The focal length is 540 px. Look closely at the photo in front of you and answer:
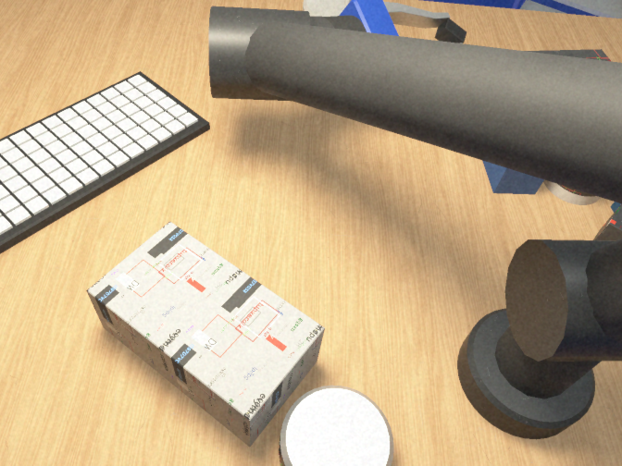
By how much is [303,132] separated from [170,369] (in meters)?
0.340

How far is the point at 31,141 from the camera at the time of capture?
0.575 meters

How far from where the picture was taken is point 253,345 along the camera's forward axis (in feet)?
1.323

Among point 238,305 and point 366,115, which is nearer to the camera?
point 366,115

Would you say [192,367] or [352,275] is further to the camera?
[352,275]

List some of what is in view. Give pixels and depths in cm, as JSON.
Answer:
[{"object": "box", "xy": [208, 329], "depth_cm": 40.8}, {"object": "keyboard", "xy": [44, 171], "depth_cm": 55.3}, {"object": "block", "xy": [450, 32], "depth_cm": 63.6}]

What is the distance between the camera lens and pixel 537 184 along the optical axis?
60.5 cm

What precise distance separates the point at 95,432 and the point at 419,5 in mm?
760

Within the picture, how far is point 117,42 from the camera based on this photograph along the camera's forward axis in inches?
28.48

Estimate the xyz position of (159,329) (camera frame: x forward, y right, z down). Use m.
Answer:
(0.404, -0.114, 0.073)

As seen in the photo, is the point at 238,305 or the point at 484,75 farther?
the point at 238,305

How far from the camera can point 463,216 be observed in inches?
23.14

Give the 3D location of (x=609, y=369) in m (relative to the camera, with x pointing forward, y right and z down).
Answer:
(0.490, 0.271, 0.124)

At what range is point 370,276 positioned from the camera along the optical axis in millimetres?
528

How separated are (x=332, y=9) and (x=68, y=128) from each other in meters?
0.418

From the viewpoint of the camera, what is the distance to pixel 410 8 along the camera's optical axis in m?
0.612

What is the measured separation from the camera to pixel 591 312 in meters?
0.325

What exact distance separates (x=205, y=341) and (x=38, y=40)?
0.540 metres
